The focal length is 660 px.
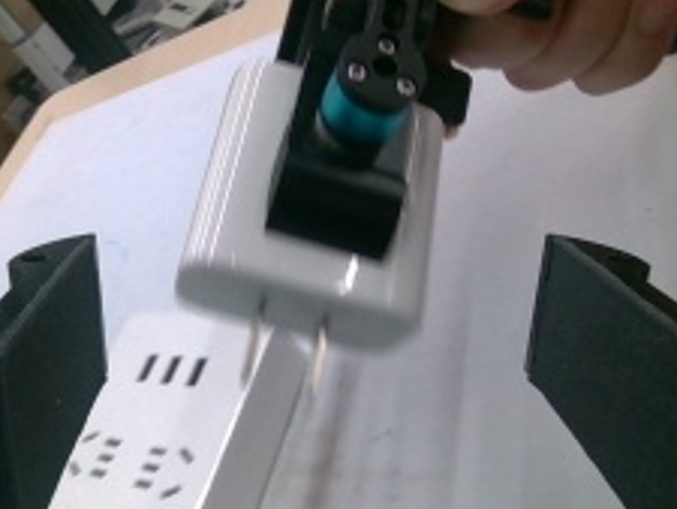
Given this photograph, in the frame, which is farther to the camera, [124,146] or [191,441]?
[124,146]

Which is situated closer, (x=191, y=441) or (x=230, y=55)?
(x=191, y=441)

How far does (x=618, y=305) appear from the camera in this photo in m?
0.09

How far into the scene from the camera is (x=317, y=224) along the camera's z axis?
0.13 metres

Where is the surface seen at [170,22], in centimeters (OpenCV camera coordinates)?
(-52.5, -71.8, 199.1)

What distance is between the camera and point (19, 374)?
2.86 inches

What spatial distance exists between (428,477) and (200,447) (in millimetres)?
79

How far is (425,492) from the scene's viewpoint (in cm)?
21.5

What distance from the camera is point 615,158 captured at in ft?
0.90

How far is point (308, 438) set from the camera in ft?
0.81

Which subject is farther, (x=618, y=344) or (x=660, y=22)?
(x=660, y=22)

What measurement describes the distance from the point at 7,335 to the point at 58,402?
17 millimetres

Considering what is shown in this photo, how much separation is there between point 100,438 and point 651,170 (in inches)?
9.32

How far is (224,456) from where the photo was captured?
222 millimetres

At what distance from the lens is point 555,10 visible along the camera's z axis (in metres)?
0.19

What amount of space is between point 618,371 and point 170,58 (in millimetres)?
547

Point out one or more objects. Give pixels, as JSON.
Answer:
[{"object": "prongs", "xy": [320, 356]}]

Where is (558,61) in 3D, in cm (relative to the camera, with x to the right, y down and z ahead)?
(6.1, -5.5, 19.5)
